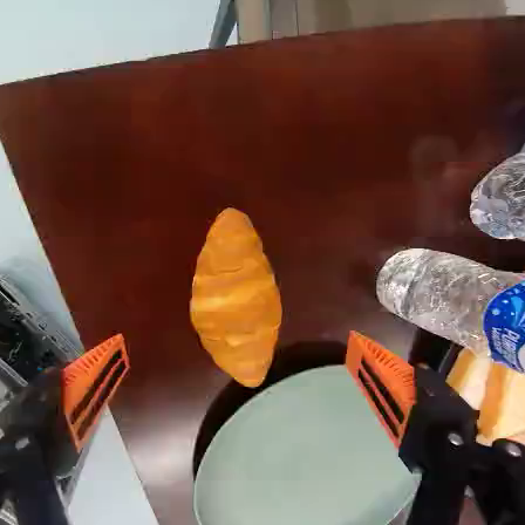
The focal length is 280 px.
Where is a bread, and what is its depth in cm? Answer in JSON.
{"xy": [237, 308], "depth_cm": 19.4}
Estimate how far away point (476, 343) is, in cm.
18.2
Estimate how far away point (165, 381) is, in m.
0.247
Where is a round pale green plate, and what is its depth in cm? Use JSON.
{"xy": [301, 476], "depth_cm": 30.1}
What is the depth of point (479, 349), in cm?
18.3
